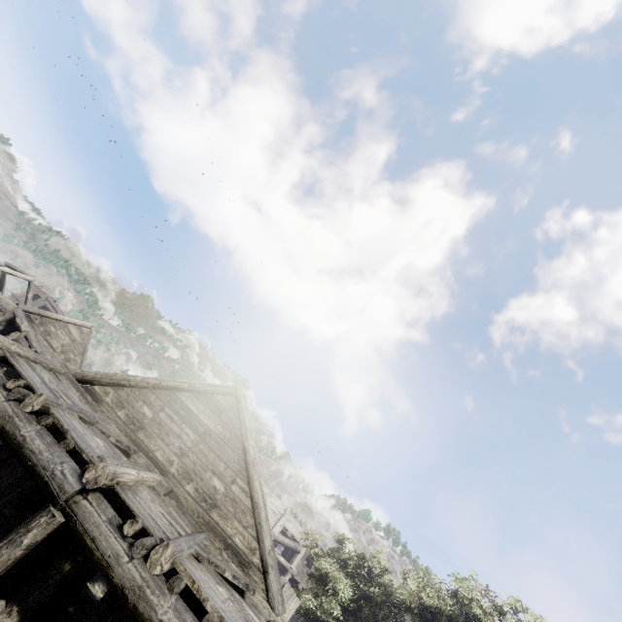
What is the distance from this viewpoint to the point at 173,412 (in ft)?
29.9

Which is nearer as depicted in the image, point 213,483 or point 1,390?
point 1,390

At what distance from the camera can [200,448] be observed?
28.1 ft

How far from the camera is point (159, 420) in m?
8.92

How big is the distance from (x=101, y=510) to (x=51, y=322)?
2203cm

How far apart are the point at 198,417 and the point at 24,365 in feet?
14.2

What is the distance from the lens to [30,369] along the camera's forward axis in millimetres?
7512

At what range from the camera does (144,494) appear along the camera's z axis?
6566 mm

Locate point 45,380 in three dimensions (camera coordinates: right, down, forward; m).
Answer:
(-6.56, 1.72, 7.68)

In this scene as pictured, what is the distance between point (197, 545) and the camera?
6301 millimetres

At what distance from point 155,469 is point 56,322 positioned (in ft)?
66.8

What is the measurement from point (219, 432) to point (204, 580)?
370cm

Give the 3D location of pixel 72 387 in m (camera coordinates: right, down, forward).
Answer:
(-6.76, 2.16, 8.81)

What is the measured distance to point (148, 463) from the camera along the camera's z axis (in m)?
7.88

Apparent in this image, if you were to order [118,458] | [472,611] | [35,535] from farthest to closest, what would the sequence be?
[472,611], [118,458], [35,535]

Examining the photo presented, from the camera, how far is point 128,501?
5801 mm

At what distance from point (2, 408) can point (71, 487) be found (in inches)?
93.7

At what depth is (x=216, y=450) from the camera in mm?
8570

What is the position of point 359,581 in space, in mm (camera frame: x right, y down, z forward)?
(2514, 14143, 16250)

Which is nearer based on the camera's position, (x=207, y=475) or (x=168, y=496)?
(x=168, y=496)

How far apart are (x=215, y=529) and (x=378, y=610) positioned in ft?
44.0

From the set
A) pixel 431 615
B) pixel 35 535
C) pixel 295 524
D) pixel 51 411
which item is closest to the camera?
pixel 35 535

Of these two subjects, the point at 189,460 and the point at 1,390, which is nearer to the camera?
the point at 1,390
